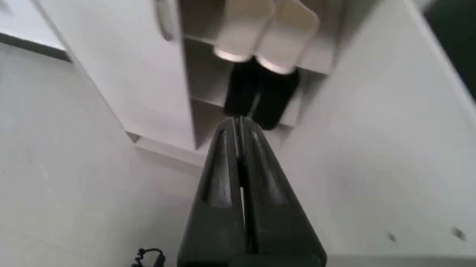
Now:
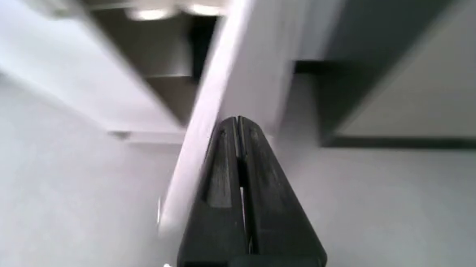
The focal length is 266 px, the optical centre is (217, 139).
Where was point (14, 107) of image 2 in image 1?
[35, 82]
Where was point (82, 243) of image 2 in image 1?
[69, 227]
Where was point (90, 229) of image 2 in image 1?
[81, 215]
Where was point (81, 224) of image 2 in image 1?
[73, 209]
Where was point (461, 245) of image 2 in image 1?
out of view
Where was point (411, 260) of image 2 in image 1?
out of view
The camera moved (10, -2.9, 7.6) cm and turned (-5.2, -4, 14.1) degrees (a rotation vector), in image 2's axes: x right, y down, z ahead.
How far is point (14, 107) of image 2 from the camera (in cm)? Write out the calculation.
Match in image 1: (35, 82)
Lens distortion: small
With the camera's turn undone = (35, 82) rotated by (5.2, 4, -14.1) degrees = (48, 103)
Disparity in x = 48 − 14 = 34 px
Pixels from centre = 48 − 217 = -169 px
Depth = (focal length × move right − pixels from centre × move ahead) / disparity = (266 × 10 − (-169) × 7.6) / 34 = (2660 − (-1284.4)) / 34 = 3944.4 / 34 = 116.0 cm
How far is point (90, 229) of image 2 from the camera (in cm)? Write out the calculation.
Match in image 1: (81, 215)
Lens distortion: small
With the camera's turn undone = (81, 215) rotated by (5.2, 4, -14.1) degrees = (125, 215)
Disparity in x = 125 − 90 = 35 px
Pixels from centre = 125 − 217 = -92 px
Depth = (focal length × move right − pixels from centre × move ahead) / disparity = (266 × 10 − (-92) × 7.6) / 35 = (2660 − (-699.2)) / 35 = 3359.2 / 35 = 96.0 cm
